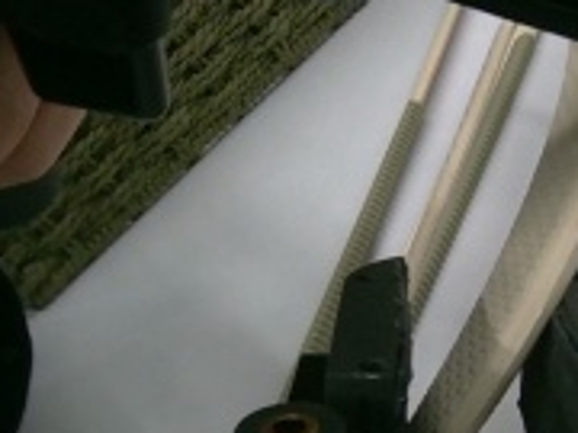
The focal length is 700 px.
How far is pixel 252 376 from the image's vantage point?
0.201m

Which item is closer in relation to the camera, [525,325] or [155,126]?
[525,325]

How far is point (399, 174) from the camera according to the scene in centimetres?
21.9

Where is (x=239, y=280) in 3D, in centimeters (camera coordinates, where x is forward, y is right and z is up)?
(23.0, -1.5, -2.1)

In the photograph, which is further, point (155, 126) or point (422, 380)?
point (155, 126)

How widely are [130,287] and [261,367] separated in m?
0.079

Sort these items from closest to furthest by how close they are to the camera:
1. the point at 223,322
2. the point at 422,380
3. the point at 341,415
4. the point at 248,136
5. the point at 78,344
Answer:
the point at 341,415, the point at 422,380, the point at 223,322, the point at 78,344, the point at 248,136

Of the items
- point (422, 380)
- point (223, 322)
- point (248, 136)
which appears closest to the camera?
point (422, 380)

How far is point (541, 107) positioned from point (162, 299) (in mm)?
139

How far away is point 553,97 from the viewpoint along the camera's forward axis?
0.662 ft

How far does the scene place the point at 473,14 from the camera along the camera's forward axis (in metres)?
0.249

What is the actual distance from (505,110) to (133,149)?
0.137 metres

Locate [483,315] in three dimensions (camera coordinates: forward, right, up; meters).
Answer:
(0.081, 0.023, -0.012)

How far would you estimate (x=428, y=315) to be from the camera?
17.9 cm

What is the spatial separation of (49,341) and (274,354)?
0.104m

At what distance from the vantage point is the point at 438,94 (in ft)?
0.765

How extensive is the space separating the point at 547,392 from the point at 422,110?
160 millimetres

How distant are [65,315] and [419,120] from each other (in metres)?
0.148

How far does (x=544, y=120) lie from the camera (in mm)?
198

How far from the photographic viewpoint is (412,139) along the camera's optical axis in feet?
0.740

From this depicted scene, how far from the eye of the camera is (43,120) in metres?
0.120

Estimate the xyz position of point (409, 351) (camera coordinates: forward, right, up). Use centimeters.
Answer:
(8.4, 1.5, -1.7)

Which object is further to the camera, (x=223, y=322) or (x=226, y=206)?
(x=226, y=206)
